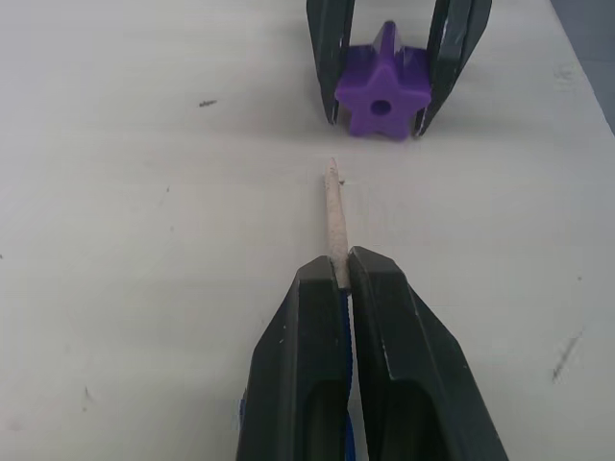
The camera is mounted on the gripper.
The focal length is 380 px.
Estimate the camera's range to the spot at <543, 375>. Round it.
9 cm
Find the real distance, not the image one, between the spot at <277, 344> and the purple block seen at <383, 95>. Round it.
9 cm
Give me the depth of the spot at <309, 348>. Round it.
6 cm
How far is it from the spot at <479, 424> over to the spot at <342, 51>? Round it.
11 cm
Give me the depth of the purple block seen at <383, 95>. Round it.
12 cm
